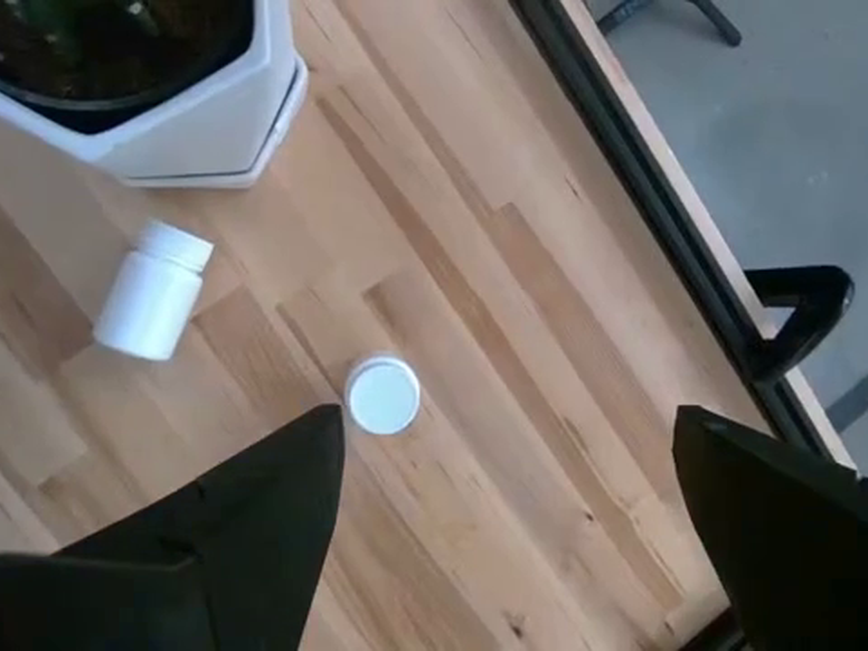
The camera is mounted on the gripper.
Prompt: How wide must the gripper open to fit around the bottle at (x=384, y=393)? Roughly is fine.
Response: About 4 centimetres.

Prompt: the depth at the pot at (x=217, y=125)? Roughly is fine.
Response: About 25 centimetres.

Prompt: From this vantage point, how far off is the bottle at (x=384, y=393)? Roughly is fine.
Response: About 30 centimetres.

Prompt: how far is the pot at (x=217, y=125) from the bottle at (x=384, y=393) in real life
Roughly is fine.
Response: About 15 centimetres.

